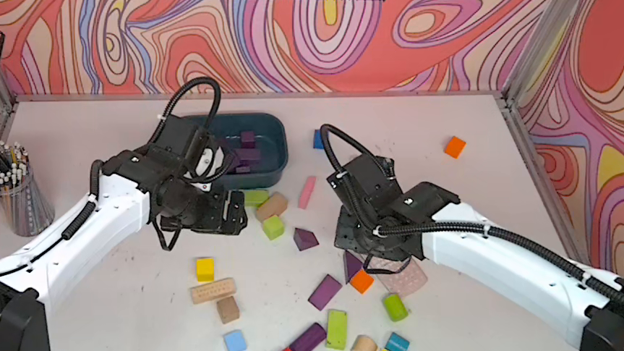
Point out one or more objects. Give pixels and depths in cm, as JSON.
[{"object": "purple long brick", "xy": [314, 333], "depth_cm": 86.1}, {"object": "purple brick", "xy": [328, 288], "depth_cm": 92.6}, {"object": "purple triangular prism", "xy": [304, 239], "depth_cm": 96.5}, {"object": "natural wood small block", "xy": [228, 310], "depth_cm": 88.4}, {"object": "natural wood long block", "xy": [224, 287], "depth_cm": 92.1}, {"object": "orange wooden cube", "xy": [454, 147], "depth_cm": 111.6}]
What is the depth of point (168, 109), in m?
0.698
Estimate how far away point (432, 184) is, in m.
0.630
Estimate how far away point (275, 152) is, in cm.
111.4
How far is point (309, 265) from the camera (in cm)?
96.4
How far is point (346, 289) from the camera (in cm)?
93.4
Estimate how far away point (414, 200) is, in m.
0.616
